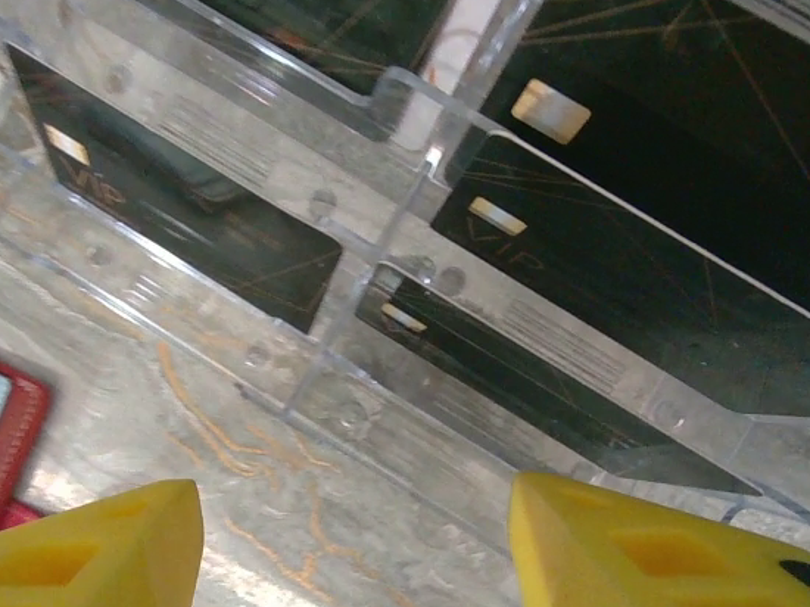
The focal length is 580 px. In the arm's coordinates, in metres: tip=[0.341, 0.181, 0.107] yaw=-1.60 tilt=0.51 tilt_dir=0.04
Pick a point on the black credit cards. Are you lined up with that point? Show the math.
Black credit cards: at (223, 232)
Where the gripper would land: (365, 413)
Offset right in the picture: about -0.032 m
Offset up in the picture: about 0.051 m
Picture right, in the arm's axes = (cos(yaw), sin(yaw)) = (cos(-1.60), sin(-1.60)) = (-0.029, -1.000)
Picture up, in the arm's axes = (-sin(yaw), cos(yaw)) = (1.000, -0.029)
Move = offset right * picture right + offset up * picture up = -0.032 * (-0.029, -1.000) + 0.051 * (1.000, -0.029) = (0.052, 0.031) m
Target = tip + move = (0.341, 0.181) + (0.052, 0.031) = (0.393, 0.212) m
Distance to move = sqrt(0.052^2 + 0.031^2) = 0.061 m
Lined up (within 0.02 m)? 0.061 >= 0.02, so no
